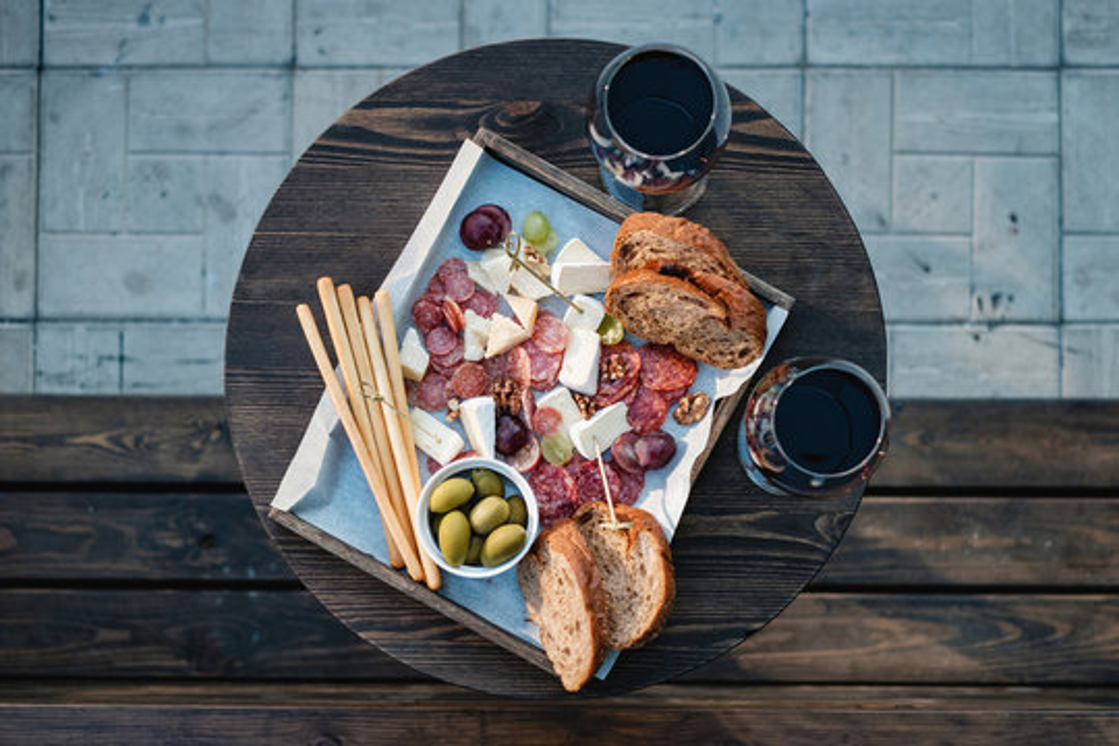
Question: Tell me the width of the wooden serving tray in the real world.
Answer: Approximately 0.314 m.

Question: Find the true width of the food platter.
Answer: Looks like 0.286 m.

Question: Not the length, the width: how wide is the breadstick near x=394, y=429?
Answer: That'd be about 0.009 m.

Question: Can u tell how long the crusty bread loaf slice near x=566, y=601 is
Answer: Roughly 0.119 m at its longest.

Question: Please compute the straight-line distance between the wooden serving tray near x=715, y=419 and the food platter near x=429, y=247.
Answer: Approximately 0.249 m.

